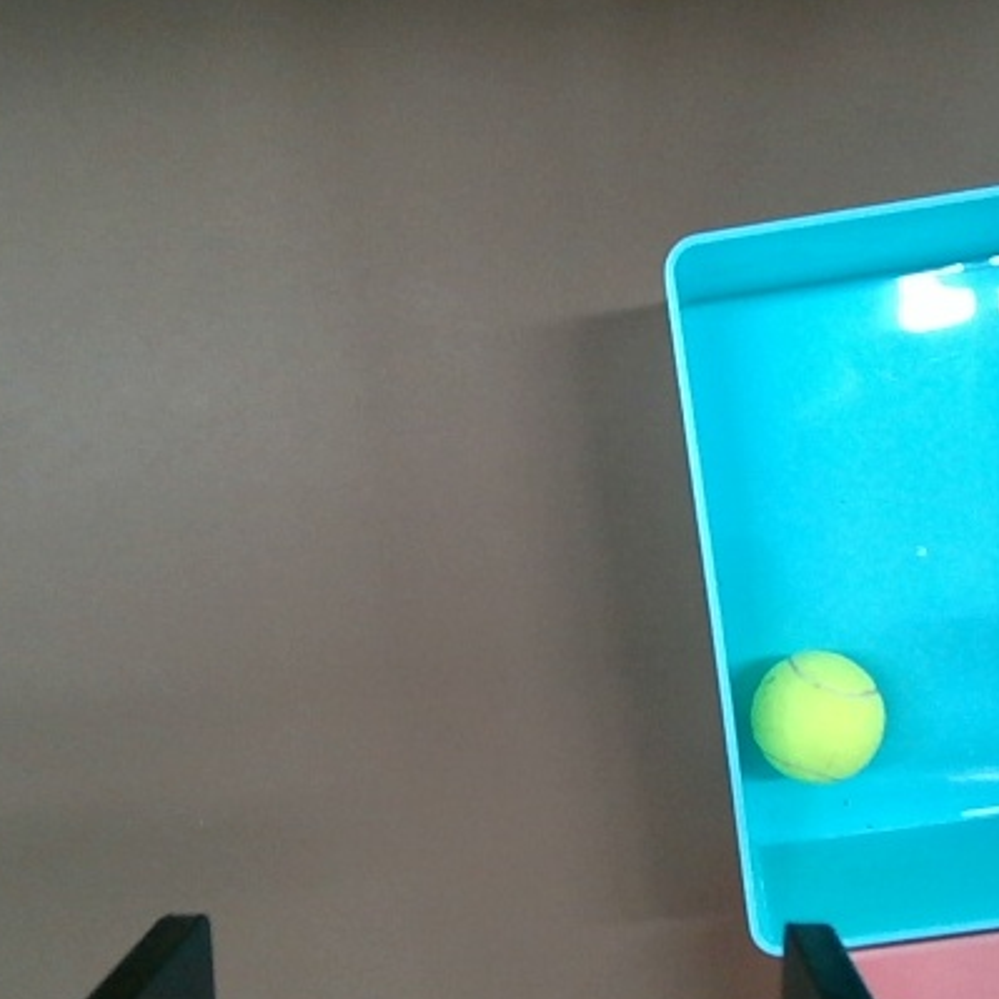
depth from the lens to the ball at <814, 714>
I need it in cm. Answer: About 46.1 cm
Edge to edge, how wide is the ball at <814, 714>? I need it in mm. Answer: About 64 mm
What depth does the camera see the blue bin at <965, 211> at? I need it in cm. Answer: About 40.2 cm
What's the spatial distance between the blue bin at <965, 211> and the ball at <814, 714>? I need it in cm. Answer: About 23.0 cm
